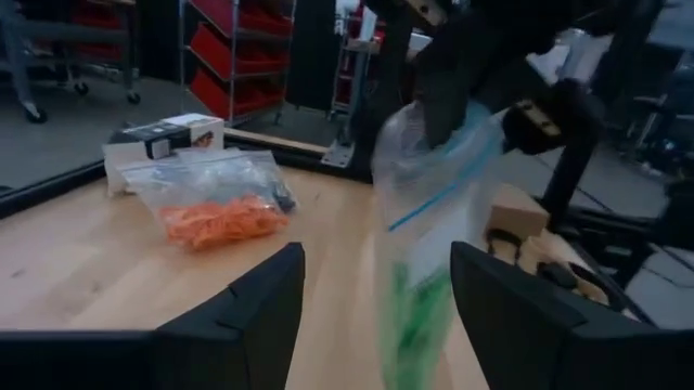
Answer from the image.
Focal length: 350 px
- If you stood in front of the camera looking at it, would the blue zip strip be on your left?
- Yes.
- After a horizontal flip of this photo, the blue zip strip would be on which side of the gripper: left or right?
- Left.
